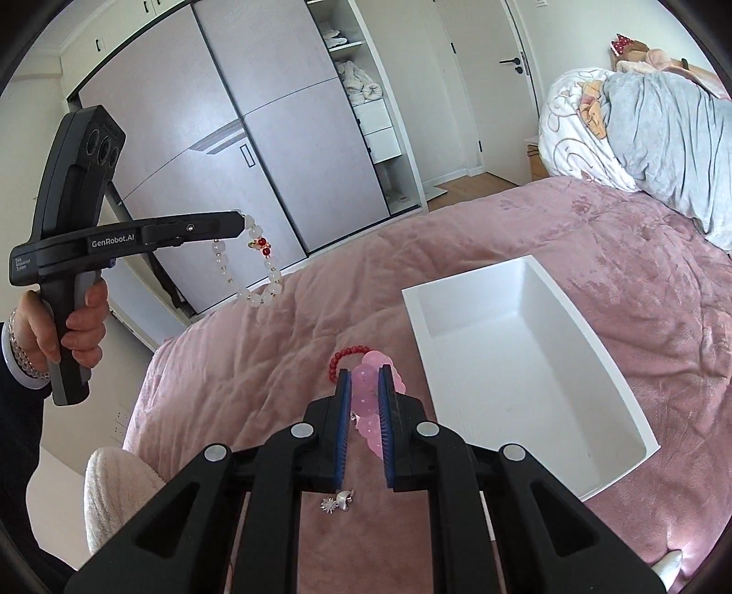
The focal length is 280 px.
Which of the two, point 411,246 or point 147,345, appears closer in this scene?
point 411,246

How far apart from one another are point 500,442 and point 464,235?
1.277 feet

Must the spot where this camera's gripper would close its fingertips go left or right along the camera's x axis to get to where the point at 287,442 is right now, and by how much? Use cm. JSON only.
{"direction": "left", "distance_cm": 2.2}

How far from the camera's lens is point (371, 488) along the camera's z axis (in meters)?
0.27

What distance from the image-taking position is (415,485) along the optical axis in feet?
0.20

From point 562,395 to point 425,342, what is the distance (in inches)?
7.65

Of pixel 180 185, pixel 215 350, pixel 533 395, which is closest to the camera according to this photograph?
pixel 533 395

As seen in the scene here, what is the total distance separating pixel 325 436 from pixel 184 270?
190.0 centimetres

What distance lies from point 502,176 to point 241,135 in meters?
2.02

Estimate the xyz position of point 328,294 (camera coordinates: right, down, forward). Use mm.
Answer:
(-71, -19, 531)

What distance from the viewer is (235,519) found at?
0.160 feet

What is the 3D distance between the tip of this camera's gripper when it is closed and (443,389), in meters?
0.13

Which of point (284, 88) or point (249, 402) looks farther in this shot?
point (284, 88)

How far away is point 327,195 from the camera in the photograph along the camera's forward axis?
159.8 cm

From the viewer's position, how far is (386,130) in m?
1.50

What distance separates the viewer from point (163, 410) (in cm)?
44.1

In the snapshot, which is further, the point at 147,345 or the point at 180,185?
the point at 180,185

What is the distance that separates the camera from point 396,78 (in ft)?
5.46

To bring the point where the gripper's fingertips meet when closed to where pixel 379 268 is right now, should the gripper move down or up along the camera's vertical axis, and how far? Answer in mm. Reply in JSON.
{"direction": "up", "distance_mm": 102}

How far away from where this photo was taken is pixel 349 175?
1.56 meters

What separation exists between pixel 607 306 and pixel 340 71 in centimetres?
189.1

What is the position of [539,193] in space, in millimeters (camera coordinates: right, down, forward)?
(435, -276, 569)

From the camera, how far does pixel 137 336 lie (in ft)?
3.62

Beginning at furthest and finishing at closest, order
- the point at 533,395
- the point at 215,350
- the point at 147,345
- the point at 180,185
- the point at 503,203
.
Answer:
the point at 180,185
the point at 147,345
the point at 503,203
the point at 215,350
the point at 533,395

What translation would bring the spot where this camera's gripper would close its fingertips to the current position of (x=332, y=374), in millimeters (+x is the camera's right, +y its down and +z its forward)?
(-51, 69, 279)

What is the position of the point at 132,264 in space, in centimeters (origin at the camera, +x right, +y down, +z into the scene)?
(-142.1, -23.9, 126.3)

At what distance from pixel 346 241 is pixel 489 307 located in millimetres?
1503
